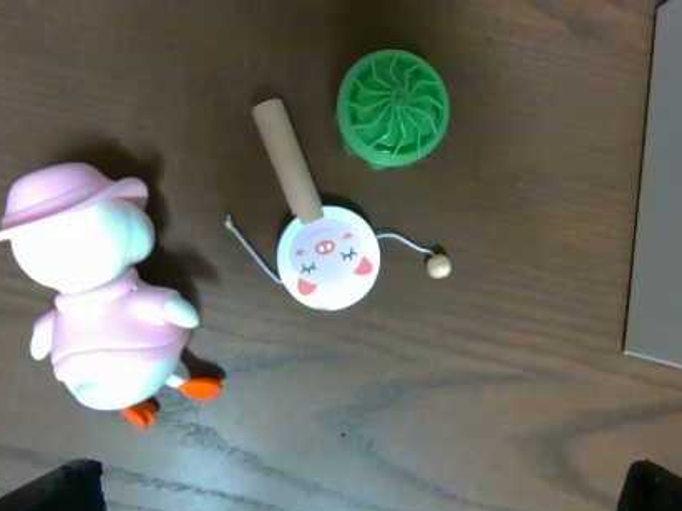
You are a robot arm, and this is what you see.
[INFO] the green ridged disc width (real): 5.1 centimeters.
[INFO] 3D distance between the small pig-face rattle drum at column 331, row 257 and the green ridged disc at column 394, row 107: 7.4 centimeters.
